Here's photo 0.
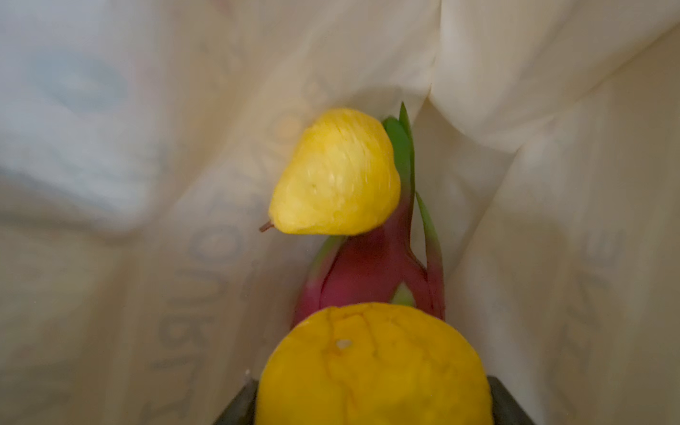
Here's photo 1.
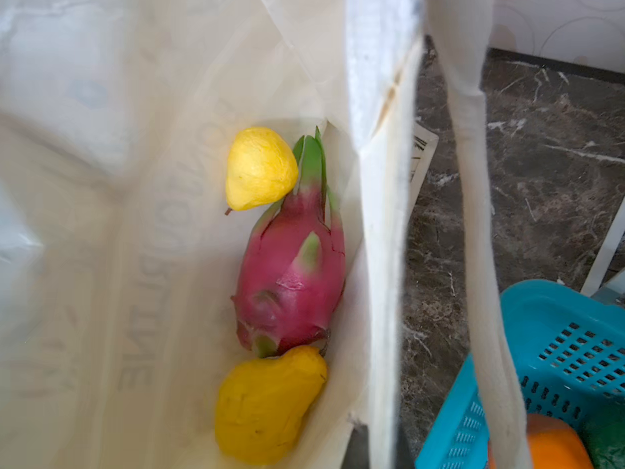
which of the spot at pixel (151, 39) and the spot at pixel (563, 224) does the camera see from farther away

That's the spot at pixel (563, 224).

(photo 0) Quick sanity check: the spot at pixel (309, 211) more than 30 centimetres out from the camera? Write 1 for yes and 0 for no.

0

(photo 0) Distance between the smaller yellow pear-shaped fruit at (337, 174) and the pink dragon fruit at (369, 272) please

Roughly 5.3 centimetres.

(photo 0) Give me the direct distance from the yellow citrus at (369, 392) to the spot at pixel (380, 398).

Around 0.3 centimetres, point to point.

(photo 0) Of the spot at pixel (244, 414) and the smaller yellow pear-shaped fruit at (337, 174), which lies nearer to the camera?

The spot at pixel (244, 414) is the nearer one.

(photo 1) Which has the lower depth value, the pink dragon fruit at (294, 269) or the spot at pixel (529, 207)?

Pretty sure it's the pink dragon fruit at (294, 269).

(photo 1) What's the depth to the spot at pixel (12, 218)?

Close to 19.1 centimetres.

